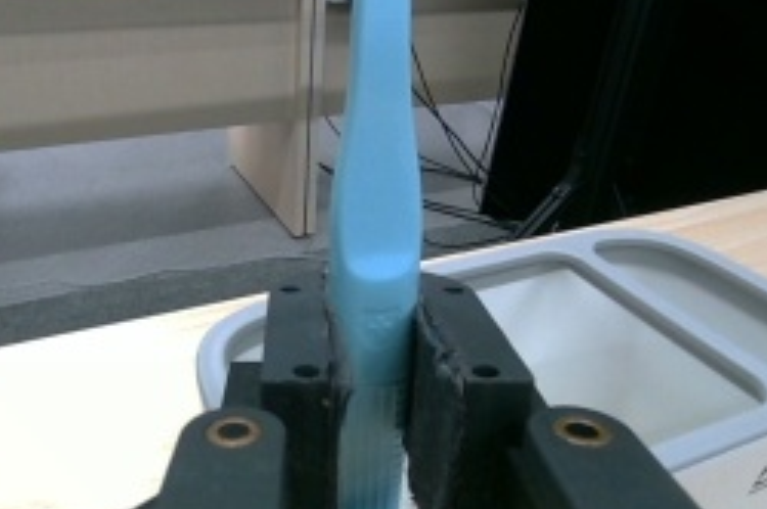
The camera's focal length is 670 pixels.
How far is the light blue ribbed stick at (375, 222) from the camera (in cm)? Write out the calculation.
True span ≈ 1.1 cm
Endpoints: (332, 222), (418, 222)
Apparent span = 418 − 332 = 86 px
Distance = focal length × true span ÷ apparent span = 670 × 1.1 ÷ 86 = 8.6 cm
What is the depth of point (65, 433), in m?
0.275
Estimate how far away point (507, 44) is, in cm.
166.3
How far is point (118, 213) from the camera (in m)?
1.833
